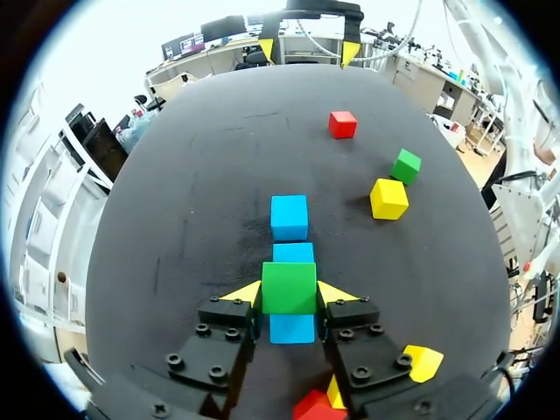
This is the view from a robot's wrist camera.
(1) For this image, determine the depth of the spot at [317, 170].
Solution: I'd say 21.5 centimeters.
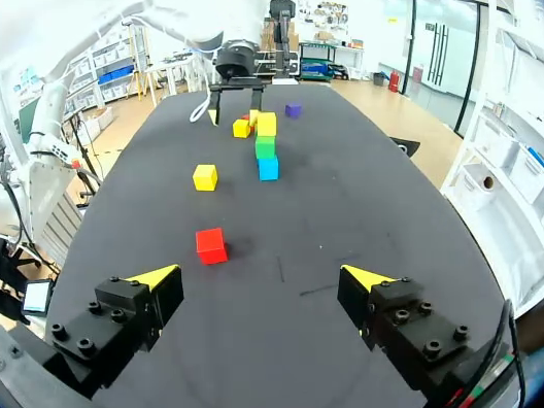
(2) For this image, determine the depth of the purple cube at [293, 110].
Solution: I'd say 53.3 centimeters.
